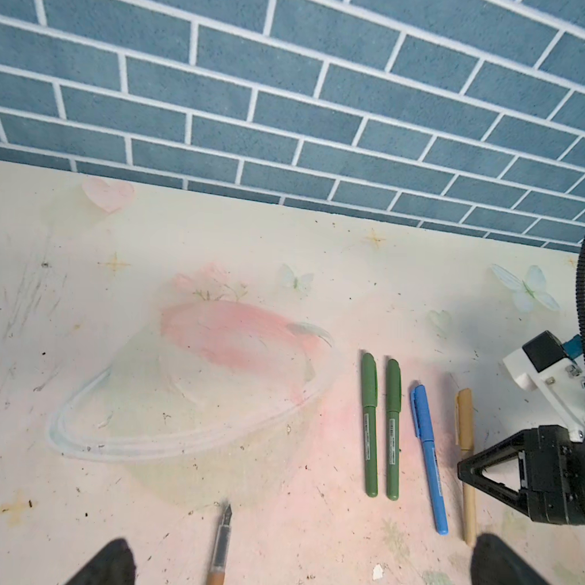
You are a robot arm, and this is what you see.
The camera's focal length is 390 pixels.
Given that the brown pen at 466,435 won't move, must the green pen at 366,361 go left or right to reach it? Right
Suppose the gripper slides to the right. Is it moving away from the blue pen at 420,406? Answer yes or no. No
would the gripper's fingertips end up beyond the blue pen at 420,406 after going 50 cm forward? Answer yes or no. Yes
